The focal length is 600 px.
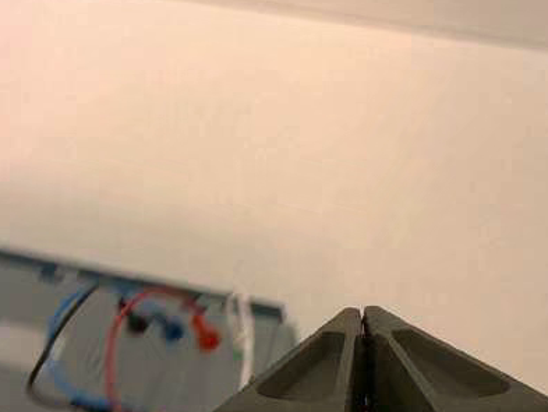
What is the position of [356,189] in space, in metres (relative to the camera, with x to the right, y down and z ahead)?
(0.072, -0.014, 0.508)

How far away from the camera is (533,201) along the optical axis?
18.90 inches

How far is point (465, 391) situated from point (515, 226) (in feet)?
1.372

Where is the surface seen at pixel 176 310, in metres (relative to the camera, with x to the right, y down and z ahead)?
(-0.059, 0.065, 0.373)

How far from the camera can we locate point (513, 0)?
0.547 m

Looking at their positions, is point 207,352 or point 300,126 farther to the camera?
point 300,126

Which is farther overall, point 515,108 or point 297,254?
point 515,108

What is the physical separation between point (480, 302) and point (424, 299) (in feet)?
0.138

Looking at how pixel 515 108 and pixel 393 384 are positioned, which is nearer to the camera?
pixel 393 384

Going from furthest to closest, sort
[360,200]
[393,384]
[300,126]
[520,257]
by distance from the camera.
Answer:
1. [300,126]
2. [360,200]
3. [520,257]
4. [393,384]

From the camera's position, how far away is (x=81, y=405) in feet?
1.141

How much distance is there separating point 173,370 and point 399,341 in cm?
26.3

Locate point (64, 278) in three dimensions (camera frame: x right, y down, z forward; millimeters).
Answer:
(-133, 47, 395)

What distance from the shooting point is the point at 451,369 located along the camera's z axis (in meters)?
0.096

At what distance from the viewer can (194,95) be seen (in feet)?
1.940

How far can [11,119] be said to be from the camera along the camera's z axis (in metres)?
0.601

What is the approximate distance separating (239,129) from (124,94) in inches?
5.00

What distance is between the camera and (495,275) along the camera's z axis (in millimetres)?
448

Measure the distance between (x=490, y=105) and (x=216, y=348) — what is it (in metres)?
0.351

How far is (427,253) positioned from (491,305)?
0.064m

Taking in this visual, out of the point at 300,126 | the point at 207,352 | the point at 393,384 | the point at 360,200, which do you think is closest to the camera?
the point at 393,384

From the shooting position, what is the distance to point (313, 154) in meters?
0.536

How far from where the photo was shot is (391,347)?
10.9 centimetres
